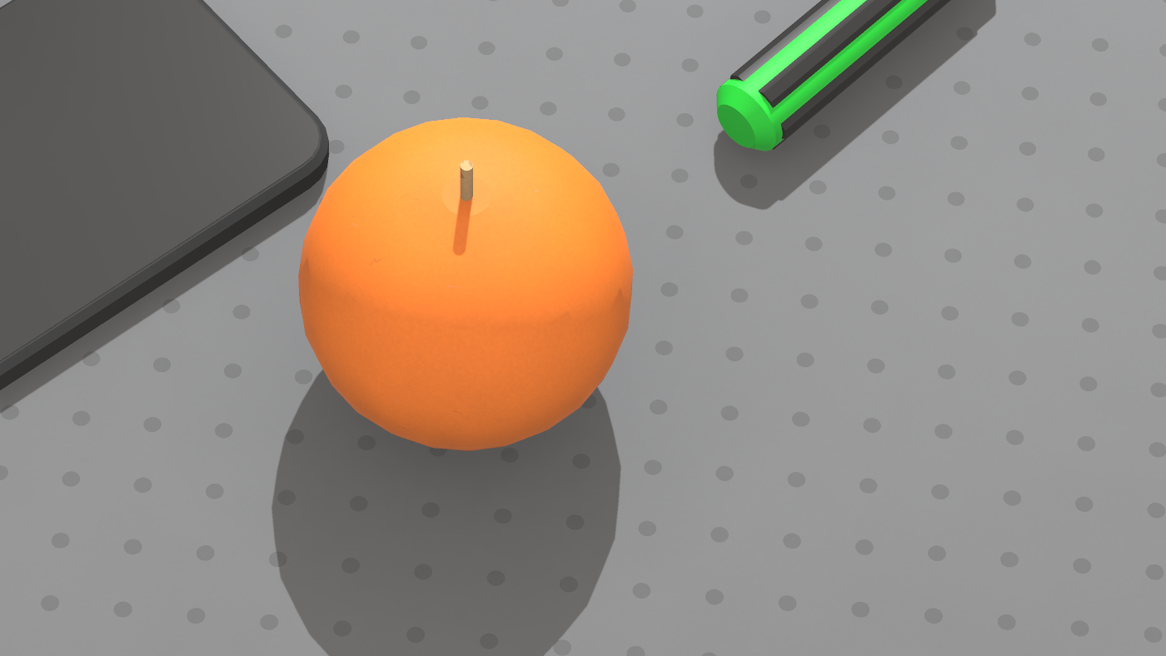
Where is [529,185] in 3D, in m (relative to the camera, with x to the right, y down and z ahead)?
(-0.010, -0.028, 0.962)

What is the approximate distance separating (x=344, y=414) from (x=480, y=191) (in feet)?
0.224

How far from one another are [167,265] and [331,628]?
0.089m

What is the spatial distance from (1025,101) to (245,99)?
0.165 metres

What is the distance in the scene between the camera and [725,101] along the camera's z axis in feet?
3.385

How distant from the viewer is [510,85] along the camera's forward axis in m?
1.050

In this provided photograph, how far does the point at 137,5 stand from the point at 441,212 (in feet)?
0.404

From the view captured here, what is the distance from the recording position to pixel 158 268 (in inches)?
39.88

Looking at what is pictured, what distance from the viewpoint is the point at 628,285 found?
977 millimetres

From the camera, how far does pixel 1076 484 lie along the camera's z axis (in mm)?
998

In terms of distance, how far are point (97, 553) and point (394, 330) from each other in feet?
0.261

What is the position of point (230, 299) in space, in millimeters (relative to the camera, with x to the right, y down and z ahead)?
(-73, -6, 1018)

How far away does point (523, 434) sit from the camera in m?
0.976

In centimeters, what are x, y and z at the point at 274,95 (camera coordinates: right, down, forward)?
(-6.5, -4.9, 103.7)

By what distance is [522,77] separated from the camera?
105.1 centimetres

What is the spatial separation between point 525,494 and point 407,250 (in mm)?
66

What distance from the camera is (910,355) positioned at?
1014 millimetres

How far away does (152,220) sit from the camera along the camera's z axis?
3.341 feet
